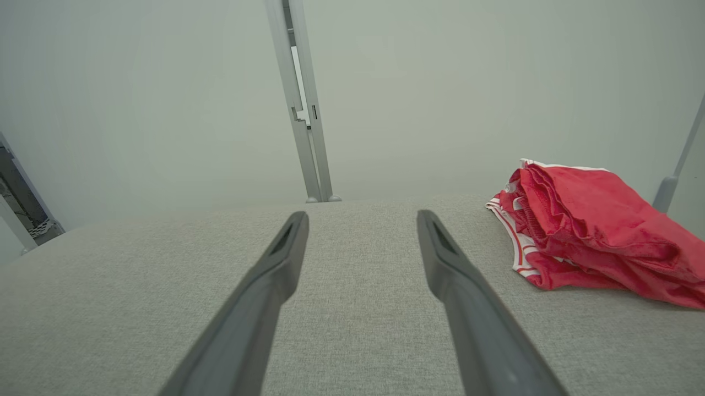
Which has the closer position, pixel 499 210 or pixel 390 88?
pixel 499 210

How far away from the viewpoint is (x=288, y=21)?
0.632 meters

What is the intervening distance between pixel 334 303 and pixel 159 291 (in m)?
0.212

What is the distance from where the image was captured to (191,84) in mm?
704

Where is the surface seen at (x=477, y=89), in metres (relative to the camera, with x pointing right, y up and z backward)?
(0.303, 0.256, -0.646)

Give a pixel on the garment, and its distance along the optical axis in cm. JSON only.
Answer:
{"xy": [595, 231], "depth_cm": 21.9}

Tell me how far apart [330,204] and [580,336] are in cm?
36.6

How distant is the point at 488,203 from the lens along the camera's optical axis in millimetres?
409

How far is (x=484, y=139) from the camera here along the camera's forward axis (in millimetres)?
695

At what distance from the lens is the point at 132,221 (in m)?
0.516

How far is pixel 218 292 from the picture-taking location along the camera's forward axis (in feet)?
0.983

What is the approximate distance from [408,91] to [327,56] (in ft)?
0.698

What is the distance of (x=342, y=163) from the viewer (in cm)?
76.2

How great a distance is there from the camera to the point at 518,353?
0.055 m

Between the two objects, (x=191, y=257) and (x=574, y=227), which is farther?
(x=191, y=257)

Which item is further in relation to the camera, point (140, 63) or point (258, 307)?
point (140, 63)

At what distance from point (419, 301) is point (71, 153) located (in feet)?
3.701

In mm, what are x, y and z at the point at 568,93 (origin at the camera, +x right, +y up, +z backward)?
(518, 245, -630)
